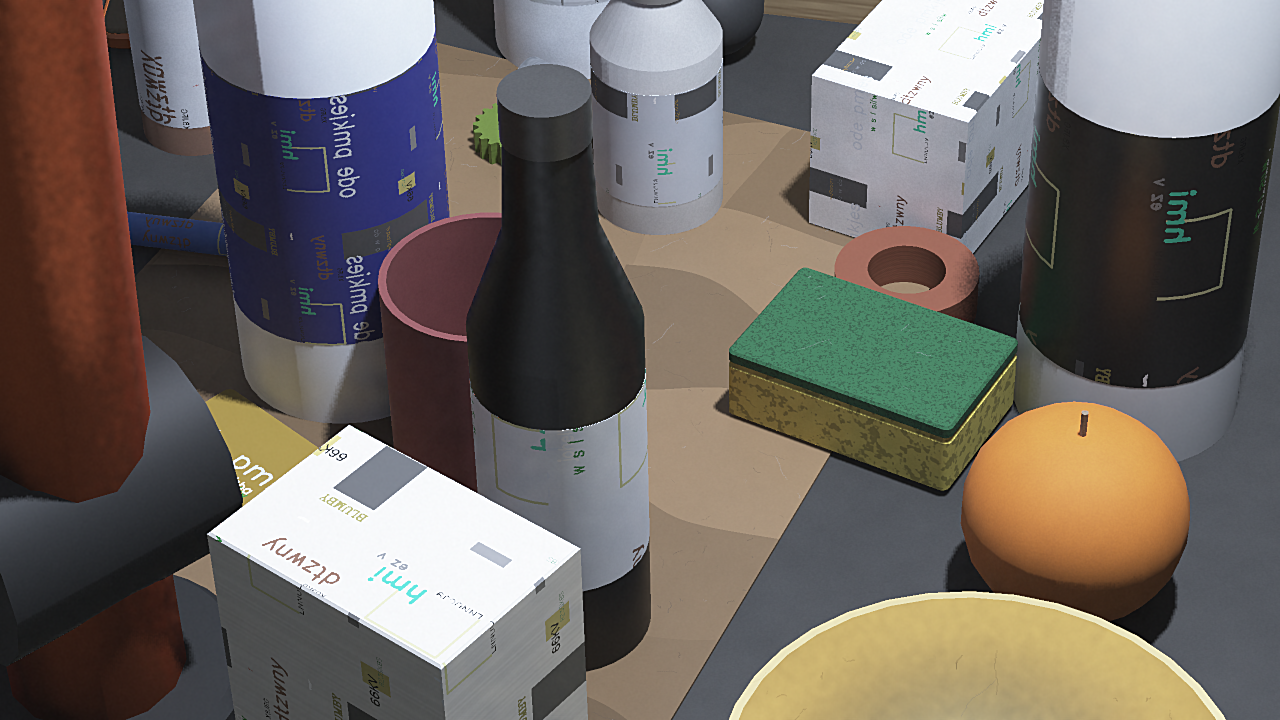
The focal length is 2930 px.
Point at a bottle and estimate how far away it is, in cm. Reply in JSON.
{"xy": [563, 360], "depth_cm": 96.1}
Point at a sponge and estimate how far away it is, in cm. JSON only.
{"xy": [872, 377], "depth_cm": 112.2}
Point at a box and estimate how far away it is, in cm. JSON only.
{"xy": [926, 118], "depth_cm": 118.7}
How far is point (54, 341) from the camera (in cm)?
87.7
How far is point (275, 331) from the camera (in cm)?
113.7
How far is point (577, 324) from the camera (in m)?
0.958
